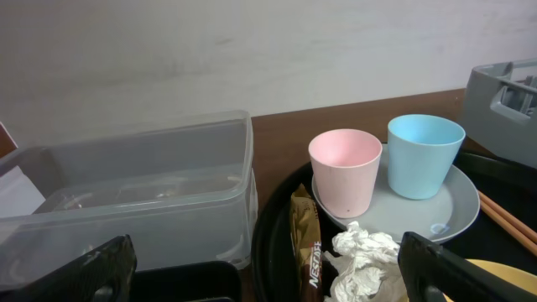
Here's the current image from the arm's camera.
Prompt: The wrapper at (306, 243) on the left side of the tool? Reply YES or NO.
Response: NO.

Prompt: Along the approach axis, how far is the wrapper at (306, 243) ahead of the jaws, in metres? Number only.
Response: 0.126

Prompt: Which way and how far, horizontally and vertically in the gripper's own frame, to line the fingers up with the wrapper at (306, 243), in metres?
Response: right: 0.036 / down: 0.122

